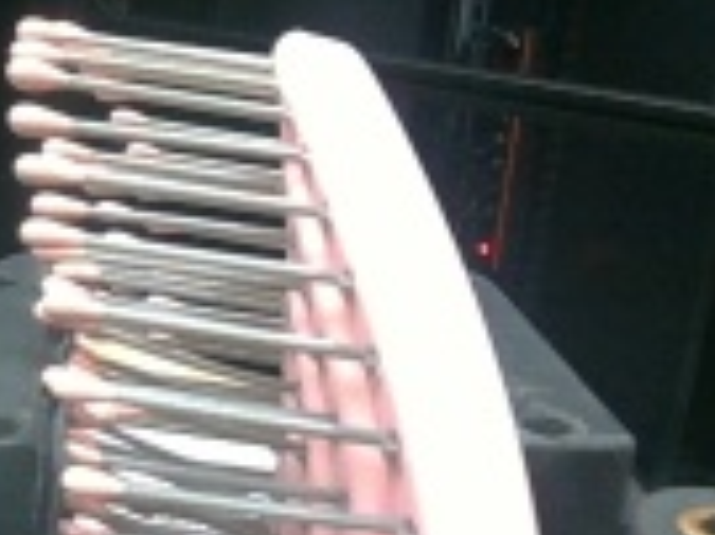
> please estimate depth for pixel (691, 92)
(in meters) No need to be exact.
1.68 meters.
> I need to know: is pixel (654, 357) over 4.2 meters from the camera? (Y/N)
N.
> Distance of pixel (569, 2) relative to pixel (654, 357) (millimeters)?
599 millimeters.
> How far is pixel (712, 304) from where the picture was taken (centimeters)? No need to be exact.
171 centimeters.
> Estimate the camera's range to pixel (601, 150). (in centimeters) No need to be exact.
194 centimeters.
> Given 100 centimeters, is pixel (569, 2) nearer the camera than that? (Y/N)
N.
